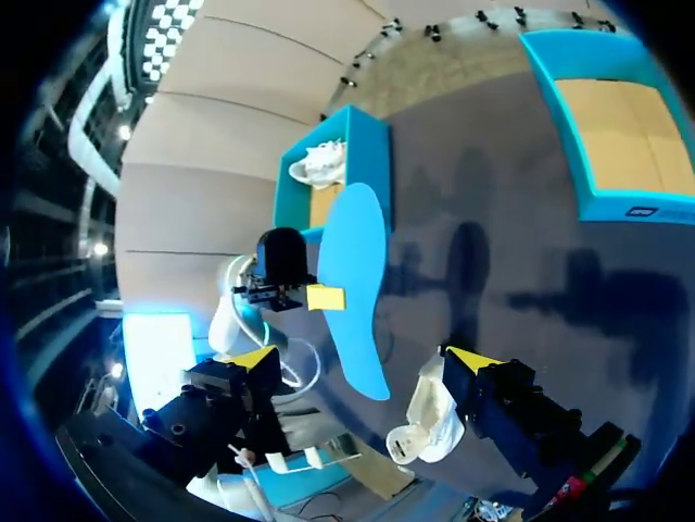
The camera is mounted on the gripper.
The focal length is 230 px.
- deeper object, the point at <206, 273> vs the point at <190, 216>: The point at <206, 273>
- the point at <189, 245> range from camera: 1.4m
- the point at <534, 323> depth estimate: 0.3m
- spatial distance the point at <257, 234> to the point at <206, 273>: 0.6m
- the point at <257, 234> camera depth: 1.8m
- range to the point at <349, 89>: 1.9m
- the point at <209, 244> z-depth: 1.5m
